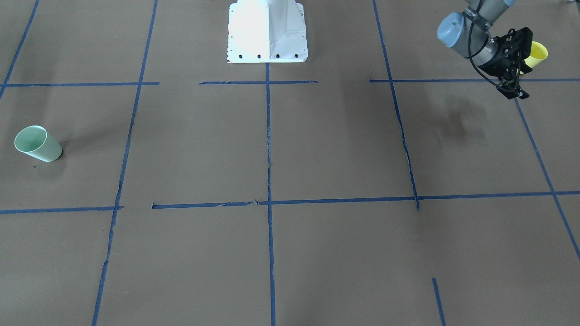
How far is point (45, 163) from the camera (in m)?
0.85
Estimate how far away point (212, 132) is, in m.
0.92
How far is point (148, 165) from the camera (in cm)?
86.3
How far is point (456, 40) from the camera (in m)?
0.80
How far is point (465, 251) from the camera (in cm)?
80.5
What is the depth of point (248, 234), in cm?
79.9
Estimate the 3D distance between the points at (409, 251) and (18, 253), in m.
0.96
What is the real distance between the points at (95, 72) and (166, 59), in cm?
22.0
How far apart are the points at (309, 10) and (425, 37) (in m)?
0.43
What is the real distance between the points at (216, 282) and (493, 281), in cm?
68.3
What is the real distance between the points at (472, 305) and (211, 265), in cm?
63.6
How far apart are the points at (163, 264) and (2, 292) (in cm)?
36.2
